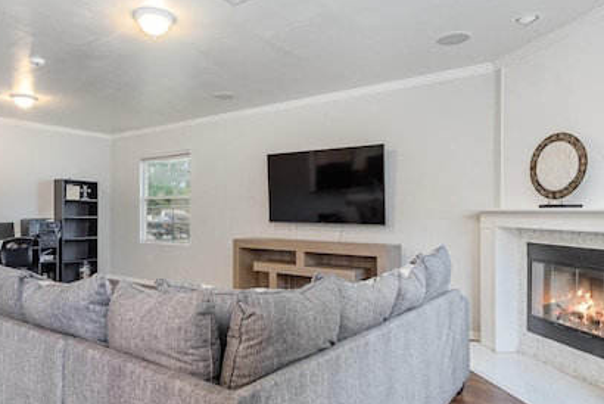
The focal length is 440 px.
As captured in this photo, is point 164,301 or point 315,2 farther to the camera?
point 315,2

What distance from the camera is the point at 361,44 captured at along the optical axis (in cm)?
374

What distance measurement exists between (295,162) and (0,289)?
12.2ft

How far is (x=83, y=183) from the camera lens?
6874 mm

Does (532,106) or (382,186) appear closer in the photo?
(532,106)

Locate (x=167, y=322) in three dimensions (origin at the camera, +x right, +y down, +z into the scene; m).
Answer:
(-0.45, 0.40, 1.43)

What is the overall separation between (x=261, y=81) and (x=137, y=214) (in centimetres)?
375

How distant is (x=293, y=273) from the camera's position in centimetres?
501

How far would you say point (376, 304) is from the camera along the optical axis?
2031mm

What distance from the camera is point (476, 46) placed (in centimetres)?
387

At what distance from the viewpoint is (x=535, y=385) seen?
320 cm

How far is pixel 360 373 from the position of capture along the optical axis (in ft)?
5.75

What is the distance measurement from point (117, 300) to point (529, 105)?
363 cm

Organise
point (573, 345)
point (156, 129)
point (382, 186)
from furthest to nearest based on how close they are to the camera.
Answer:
1. point (156, 129)
2. point (382, 186)
3. point (573, 345)

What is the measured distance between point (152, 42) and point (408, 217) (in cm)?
300

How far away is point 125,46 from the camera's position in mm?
3568

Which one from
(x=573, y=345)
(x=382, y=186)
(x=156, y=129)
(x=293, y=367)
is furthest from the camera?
(x=156, y=129)

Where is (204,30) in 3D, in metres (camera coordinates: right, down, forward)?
(-0.75, -1.28, 3.32)

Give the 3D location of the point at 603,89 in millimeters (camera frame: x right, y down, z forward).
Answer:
(2059, -771, 3297)

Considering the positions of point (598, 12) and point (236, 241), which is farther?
point (236, 241)

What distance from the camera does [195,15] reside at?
10.1 ft

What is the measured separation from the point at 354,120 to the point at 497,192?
171cm

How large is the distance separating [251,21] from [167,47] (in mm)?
874
